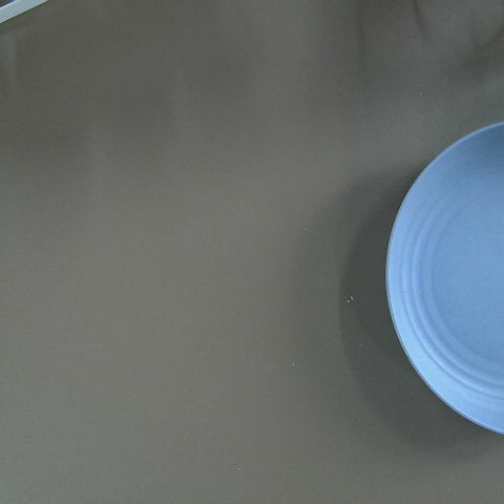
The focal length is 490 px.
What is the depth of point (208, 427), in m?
0.353
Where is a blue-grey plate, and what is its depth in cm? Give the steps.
Location: (470, 268)
Edges: (469, 134), (469, 418)
Size in the image = 418 − 134 = 284 px
Actual size ≈ 19.9 cm
Depth = focal length × actual size / size in the image = 490 × 19.9 / 284 = 34.3 cm
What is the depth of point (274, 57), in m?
0.365
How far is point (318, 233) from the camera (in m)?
0.362
